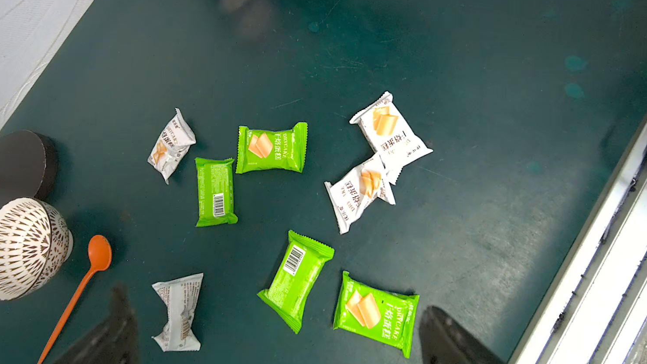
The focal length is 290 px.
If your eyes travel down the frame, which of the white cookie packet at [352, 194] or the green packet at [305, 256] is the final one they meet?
the green packet
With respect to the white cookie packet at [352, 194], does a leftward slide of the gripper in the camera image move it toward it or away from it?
away from it
